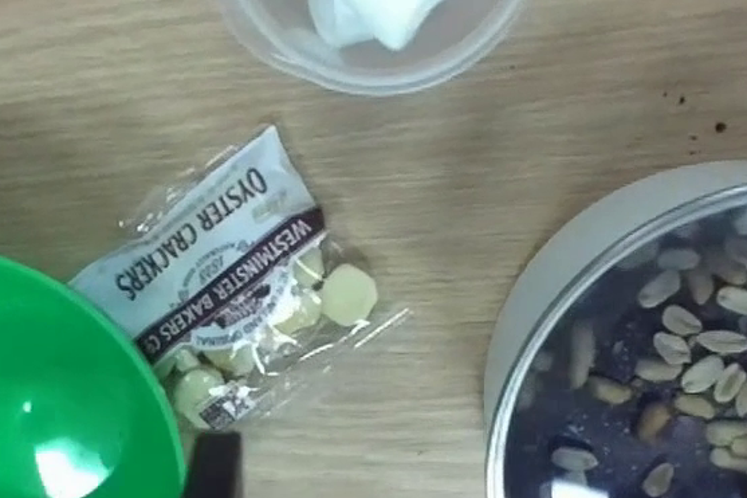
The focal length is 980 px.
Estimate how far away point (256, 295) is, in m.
0.35
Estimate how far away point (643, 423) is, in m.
0.36
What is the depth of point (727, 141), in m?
0.34
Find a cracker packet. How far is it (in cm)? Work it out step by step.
Position in the image: (235, 290)
Edge pixels: (162, 189), (300, 388)
Size in pixels = sqrt((300 - 162)**2 + (388 - 189)**2) = 242 px
Real size ~ 8.9 cm
Depth = focal length * real size / size in pixels = 980 * 8.9 / 242 = 36.0 cm
